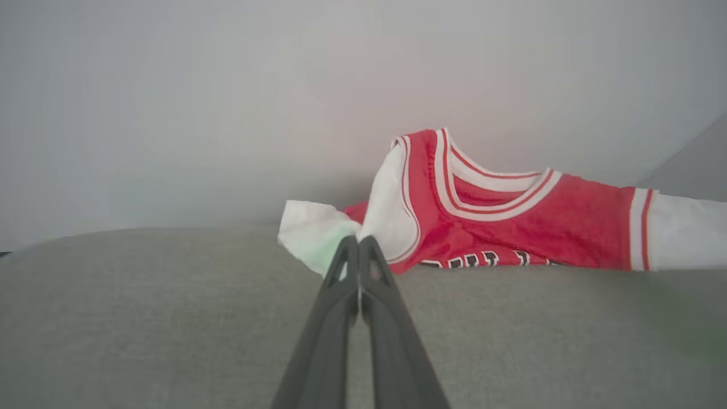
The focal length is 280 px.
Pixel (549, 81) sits 11.5 in from the camera.
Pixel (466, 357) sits 7.8 in from the camera.
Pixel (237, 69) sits 10.8 in from the camera.
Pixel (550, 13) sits 9.7 in from the camera.
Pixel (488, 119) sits 13.2 in from the camera.
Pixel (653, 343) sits 8.4 in from the camera.
